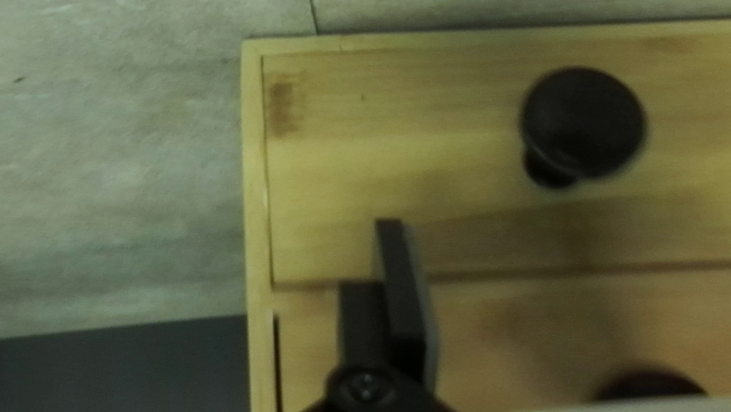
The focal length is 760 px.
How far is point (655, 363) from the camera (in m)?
0.181
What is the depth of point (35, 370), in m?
0.547
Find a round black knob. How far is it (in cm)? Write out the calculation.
Location: (581, 123)
Edges: (565, 68), (594, 179)
Size in pixels = √((594 − 565)² + (179 − 68)²) = 115 px
Real size ≈ 2.9 cm
Depth = focal length × real size ÷ size in pixels = 760 × 2.9 ÷ 115 = 19.2 cm
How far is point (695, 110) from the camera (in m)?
0.206
